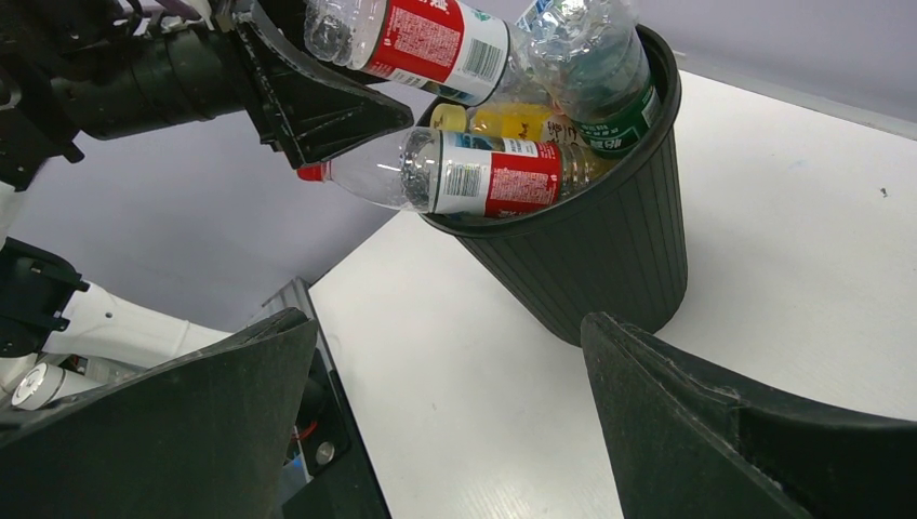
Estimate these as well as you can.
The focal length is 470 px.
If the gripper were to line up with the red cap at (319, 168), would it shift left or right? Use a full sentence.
The red cap at (319, 168) is positioned to the gripper's left.
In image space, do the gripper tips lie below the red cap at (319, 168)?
Yes.
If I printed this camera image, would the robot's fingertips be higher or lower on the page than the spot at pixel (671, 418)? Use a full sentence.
In the camera image, the robot's fingertips appear higher than the spot at pixel (671, 418).
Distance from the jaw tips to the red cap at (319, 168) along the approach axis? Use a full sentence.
Only counting the approach direction, the red cap at (319, 168) is forward of the fingertip plane by 17.7cm.
